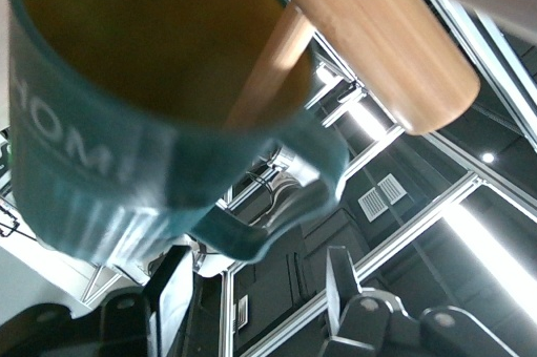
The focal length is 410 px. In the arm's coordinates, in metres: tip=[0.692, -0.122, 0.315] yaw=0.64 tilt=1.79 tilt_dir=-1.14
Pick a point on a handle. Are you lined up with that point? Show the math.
Handle: pixel (243, 243)
Where the gripper would land if it went straight down: (219, 249)
Gap right in the picture ≈ 0.011 m
Gap up in the picture ≈ 0.003 m
Picture right, in the arm's axes = (cos(yaw), sin(yaw)) = (cos(0.64), sin(0.64)) = (0.802, 0.597)
Picture up, in the arm's axes = (-sin(yaw), cos(yaw)) = (-0.597, 0.802)
Move = gap right · picture right + gap up · picture up = 0.011 · (0.802, 0.597) + 0.003 · (-0.597, 0.802) = (0.007, 0.009) m
Goal = tip + move = (0.692, -0.122) + (0.007, 0.009) = (0.699, -0.113) m
Length of the move = √(0.007² + 0.009²) = 0.011 m
Lined up (within 0.02 m)? 0.011 < 0.02, so yes
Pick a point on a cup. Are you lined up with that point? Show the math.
Cup: pixel (142, 25)
Where the gripper would land if it went straight down: (219, 249)
Gap right in the picture ≈ 0.039 m, ignoring height (the point only appears left of the landing spot because of the viewpoint)
Gap up in the picture ≈ -0.018 m, ignoring height (the point only appears above the landing spot because of the viewpoint)
Picture right, in the arm's axes = (cos(yaw), sin(yaw)) = (cos(0.64), sin(0.64)) = (0.802, 0.597)
Picture up, in the arm's axes = (-sin(yaw), cos(yaw)) = (-0.597, 0.802)
Move = gap right · picture right + gap up · picture up = 0.039 · (0.802, 0.597) + (-0.018) · (-0.597, 0.802) = (0.042, 0.009) m
Goal = tip + move = (0.692, -0.122) + (0.042, 0.009) = (0.734, -0.113) m
Length of the move = √(0.042² + 0.009²) = 0.043 m
Lined up (within 0.02 m)? 0.043 ≥ 0.02, so no
